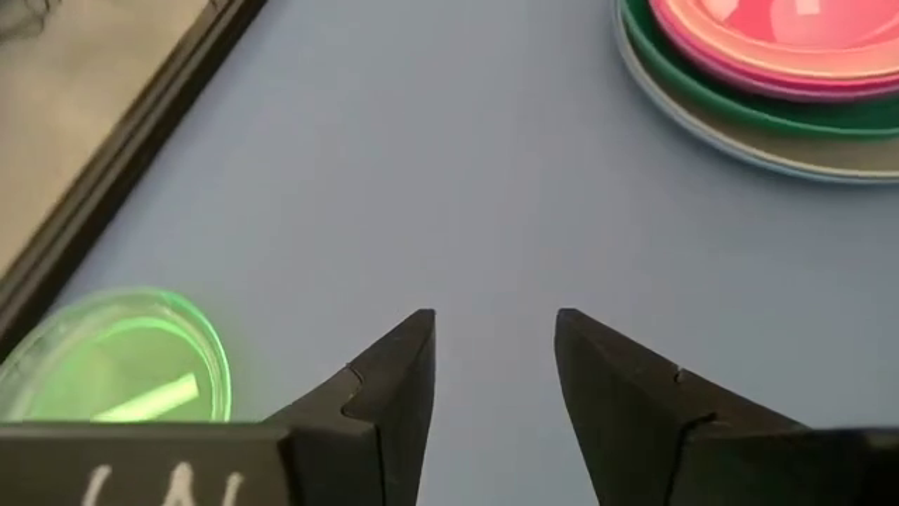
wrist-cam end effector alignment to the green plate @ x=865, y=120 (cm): right 22.4 / up 4.1
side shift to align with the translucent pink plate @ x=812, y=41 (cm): right 21.5
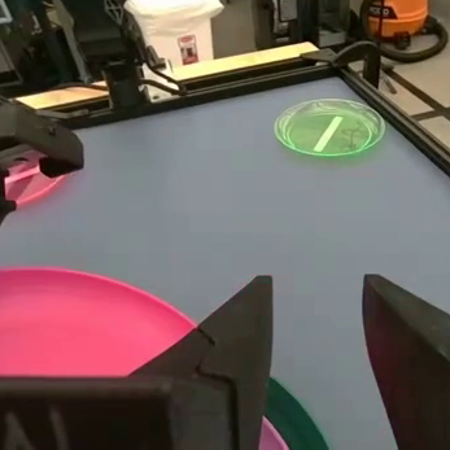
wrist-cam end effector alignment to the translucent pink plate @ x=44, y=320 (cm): left 15.0 / down 9.1
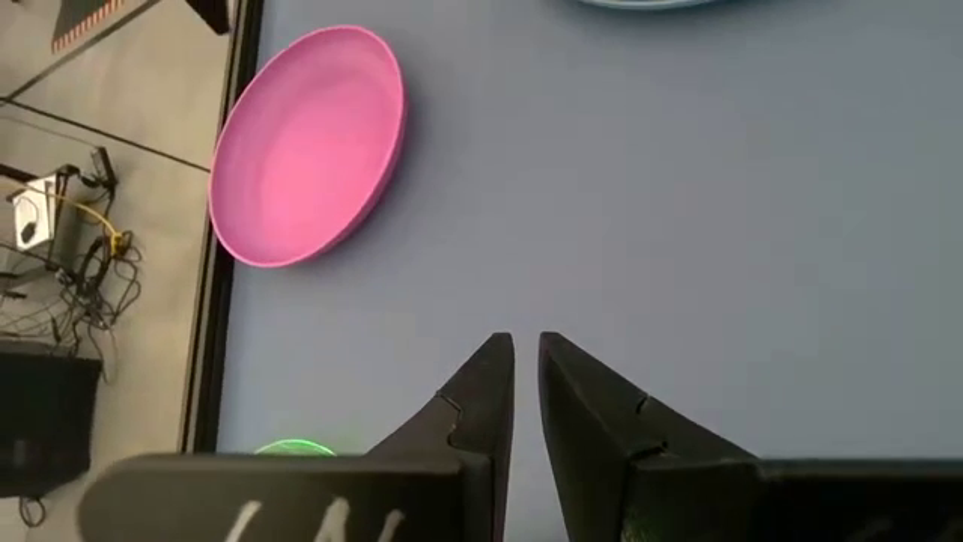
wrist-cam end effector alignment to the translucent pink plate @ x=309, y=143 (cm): left 15.4 / up 2.2
